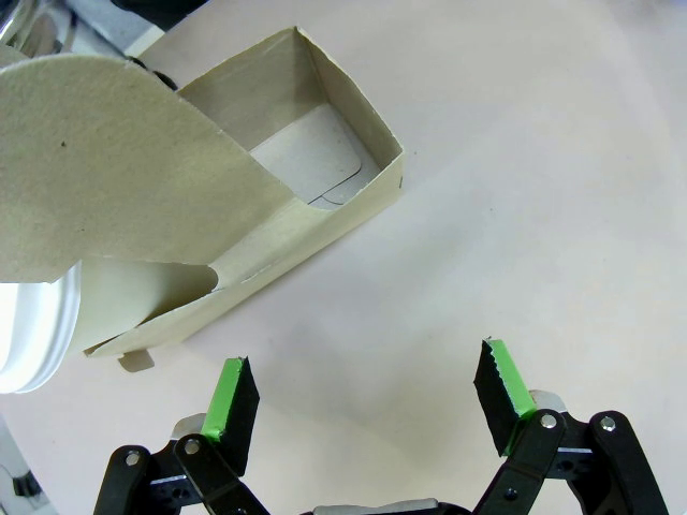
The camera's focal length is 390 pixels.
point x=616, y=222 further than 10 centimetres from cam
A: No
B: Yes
B
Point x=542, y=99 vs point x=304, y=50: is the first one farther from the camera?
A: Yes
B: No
A
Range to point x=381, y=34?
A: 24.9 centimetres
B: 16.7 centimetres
A
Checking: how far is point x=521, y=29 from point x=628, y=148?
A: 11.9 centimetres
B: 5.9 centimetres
A
